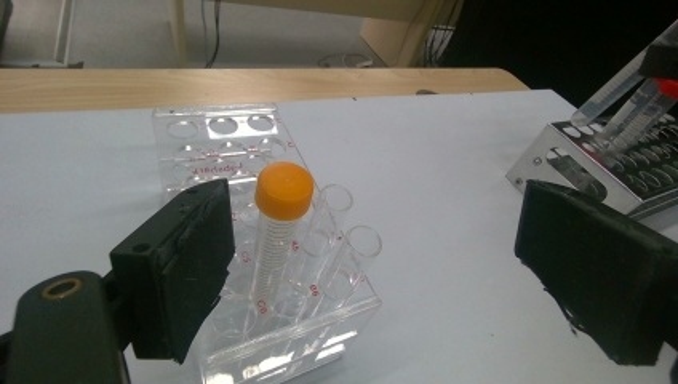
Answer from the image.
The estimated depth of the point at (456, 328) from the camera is 24.0 centimetres.
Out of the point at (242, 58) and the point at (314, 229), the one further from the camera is the point at (242, 58).
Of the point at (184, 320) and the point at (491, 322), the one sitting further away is the point at (491, 322).
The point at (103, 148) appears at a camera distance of 27.0 centimetres.
